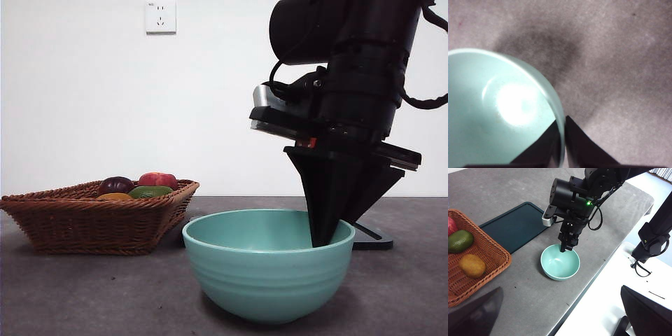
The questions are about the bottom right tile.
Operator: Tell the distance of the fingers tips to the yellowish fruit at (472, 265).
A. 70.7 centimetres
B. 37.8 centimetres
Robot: B. 37.8 centimetres
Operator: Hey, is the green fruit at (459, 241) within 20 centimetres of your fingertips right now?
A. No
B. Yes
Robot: A. No
